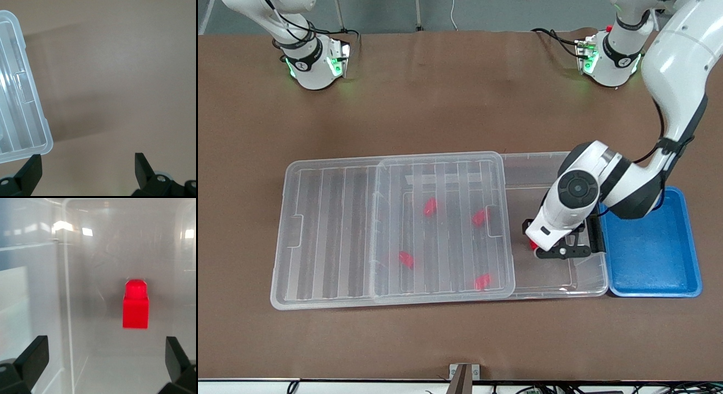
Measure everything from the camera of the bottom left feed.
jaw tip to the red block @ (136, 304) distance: 0.079 meters
